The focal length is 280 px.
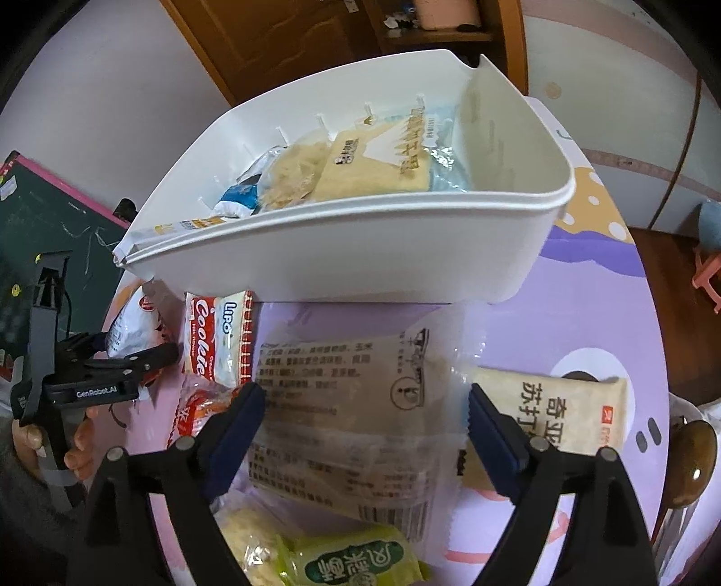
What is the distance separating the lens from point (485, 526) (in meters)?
0.094

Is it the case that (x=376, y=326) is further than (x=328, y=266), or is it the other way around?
(x=376, y=326)

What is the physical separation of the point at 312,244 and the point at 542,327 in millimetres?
127

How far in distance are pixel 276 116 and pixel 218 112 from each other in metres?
1.265

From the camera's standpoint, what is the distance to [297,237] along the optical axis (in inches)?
4.18

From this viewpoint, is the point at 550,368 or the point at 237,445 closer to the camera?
the point at 237,445

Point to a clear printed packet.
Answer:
(356,415)

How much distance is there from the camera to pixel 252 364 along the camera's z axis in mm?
174

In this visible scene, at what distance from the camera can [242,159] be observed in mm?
302

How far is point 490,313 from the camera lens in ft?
0.468

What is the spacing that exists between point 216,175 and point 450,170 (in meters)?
0.263

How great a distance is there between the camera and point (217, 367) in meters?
0.164

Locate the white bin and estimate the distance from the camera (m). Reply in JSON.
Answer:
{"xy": [361, 253], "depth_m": 0.112}

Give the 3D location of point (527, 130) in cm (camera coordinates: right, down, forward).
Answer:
(8.1, -8.8, 9.5)

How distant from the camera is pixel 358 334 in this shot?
16.1cm

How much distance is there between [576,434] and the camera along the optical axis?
0.089 m

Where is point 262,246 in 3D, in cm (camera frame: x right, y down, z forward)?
(-4.4, -2.9, 11.5)

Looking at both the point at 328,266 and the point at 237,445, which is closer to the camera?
the point at 237,445

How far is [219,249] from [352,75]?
0.240 m
